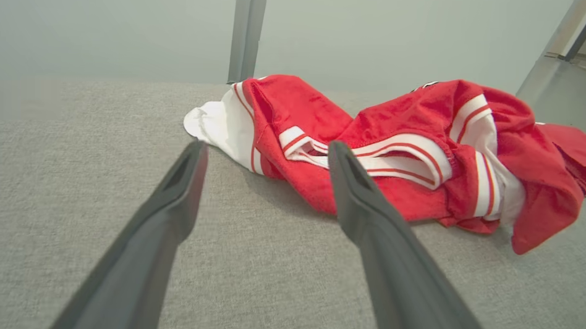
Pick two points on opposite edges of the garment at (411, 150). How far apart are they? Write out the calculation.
Actual span ≈ 31.6 cm
Endpoints: (203, 106), (577, 185)
Span in the image = √((577 - 203)² + (185 - 106)²) = 382 px
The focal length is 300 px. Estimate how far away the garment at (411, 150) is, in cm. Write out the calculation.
Depth = focal length · actual span / span in the image = 300 · 31.6 / 382 = 24.8 cm
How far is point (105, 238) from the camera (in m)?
0.20
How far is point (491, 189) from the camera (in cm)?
23.1
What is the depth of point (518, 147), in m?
0.23
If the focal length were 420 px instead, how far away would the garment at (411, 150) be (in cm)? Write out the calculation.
Depth = focal length · actual span / span in the image = 420 · 31.6 / 382 = 34.7 cm
